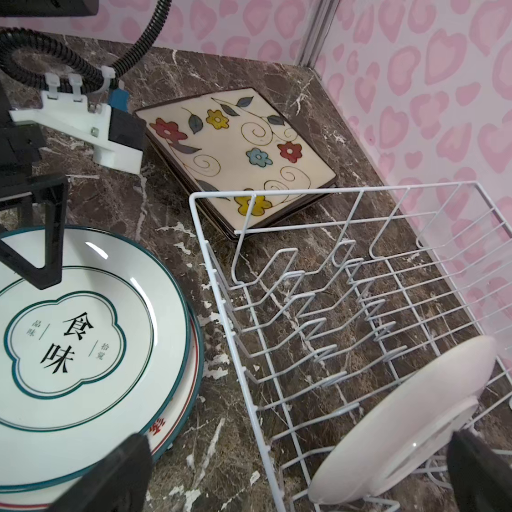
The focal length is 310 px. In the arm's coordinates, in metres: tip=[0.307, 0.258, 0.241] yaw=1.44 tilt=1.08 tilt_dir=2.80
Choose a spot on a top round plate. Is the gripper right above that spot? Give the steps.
Top round plate: at (29, 350)
Spot straight below the gripper: (207, 475)
Offset right in the picture ≈ -0.163 m
Offset up in the picture ≈ 0.080 m
Picture right, in the arm's axes = (cos(yaw), sin(yaw)) = (cos(1.44), sin(1.44)) = (0.130, 0.991)
Picture up, in the arm's axes = (-sin(yaw), cos(yaw)) = (-0.991, 0.130)
Move = offset right * picture right + offset up * picture up = -0.163 * (0.130, 0.991) + 0.080 * (-0.991, 0.130) = (-0.100, -0.151) m
Goal = tip + move = (0.307, 0.258) + (-0.100, -0.151) = (0.207, 0.107) m
Distance to move = sqrt((-0.100)^2 + (-0.151)^2) = 0.181 m
Lined up (within 0.02 m)? 0.181 >= 0.02, so no
